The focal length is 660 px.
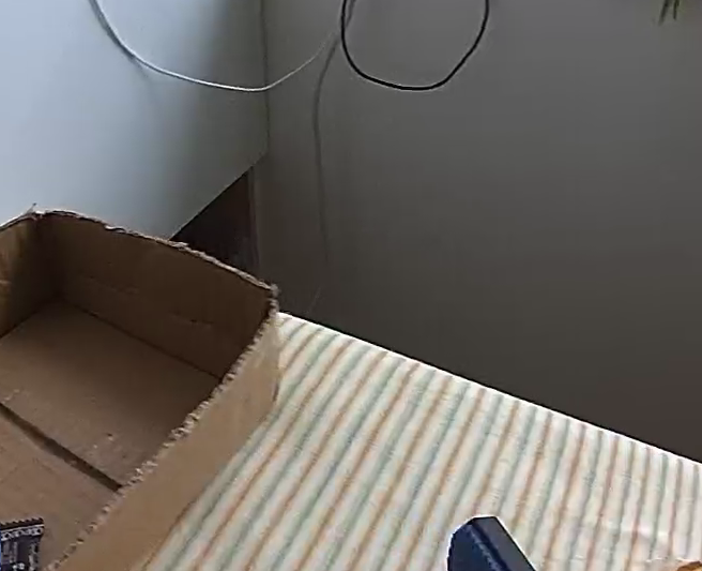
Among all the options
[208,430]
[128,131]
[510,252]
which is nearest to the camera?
[208,430]

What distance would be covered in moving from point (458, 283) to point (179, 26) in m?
0.417

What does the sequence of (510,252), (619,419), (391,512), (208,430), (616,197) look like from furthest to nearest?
(619,419), (510,252), (616,197), (391,512), (208,430)

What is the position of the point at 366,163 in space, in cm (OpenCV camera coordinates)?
(2.0, -13.6, 72.9)

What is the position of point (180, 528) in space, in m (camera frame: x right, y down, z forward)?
(-0.069, 0.102, 0.256)

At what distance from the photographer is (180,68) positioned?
579 mm

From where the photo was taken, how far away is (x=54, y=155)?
18.07 inches

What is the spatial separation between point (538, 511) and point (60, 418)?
8.99 inches

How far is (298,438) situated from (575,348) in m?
0.530

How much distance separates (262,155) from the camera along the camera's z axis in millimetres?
782

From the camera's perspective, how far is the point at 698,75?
1.749ft

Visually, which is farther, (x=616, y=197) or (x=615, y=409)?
(x=615, y=409)

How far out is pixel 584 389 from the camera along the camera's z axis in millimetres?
768

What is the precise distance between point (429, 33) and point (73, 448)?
0.521 meters

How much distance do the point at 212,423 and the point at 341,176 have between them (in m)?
0.542

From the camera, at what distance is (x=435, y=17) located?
2.016ft

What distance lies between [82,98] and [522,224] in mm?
454

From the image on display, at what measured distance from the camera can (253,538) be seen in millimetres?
255

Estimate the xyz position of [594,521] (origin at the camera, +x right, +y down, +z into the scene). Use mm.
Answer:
(114, 102, 272)

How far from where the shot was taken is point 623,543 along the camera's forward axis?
0.862ft

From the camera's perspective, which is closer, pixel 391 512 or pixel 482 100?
pixel 391 512

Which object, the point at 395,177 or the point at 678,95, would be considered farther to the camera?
the point at 395,177

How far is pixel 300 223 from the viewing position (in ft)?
2.672
